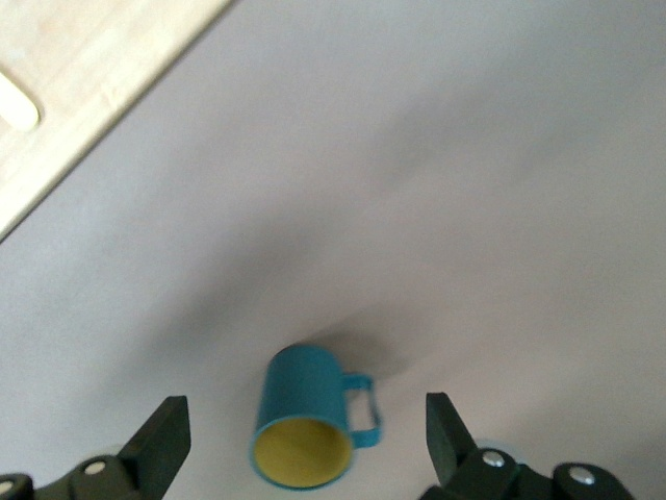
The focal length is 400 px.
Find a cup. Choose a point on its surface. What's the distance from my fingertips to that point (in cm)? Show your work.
Where the fingertips would meet: pixel (309, 398), depth ~ 16.4 cm
Cup: pixel (292, 460), depth ~ 33.4 cm
Forward = object depth - fingertip depth = 33.4 - 16.4 = 17.0 cm
Right of the fingertips ~ -2.5 cm
Down from the fingertips ~ 11.5 cm
Total distance = sqrt(forward**2 + right**2 + down**2) = sqrt(17.0**2 + (-2.5)**2 + 11.5**2) = 20.7 cm
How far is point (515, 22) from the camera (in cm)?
29.5
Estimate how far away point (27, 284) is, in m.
0.339
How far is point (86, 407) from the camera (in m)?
0.392
